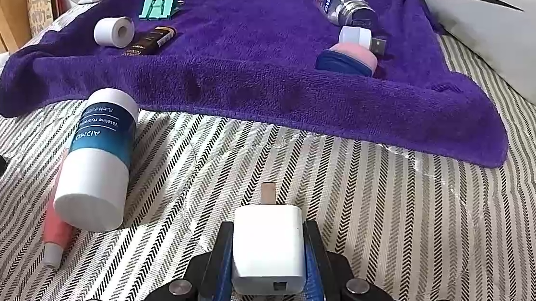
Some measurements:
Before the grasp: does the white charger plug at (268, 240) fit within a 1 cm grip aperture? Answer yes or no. no
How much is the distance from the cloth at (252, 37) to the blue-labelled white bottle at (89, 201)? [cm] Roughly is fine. Straight line: 18 cm.
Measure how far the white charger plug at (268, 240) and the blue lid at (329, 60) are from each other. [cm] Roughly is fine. Roughly 12 cm.
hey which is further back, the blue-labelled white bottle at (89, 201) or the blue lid I think the blue lid.
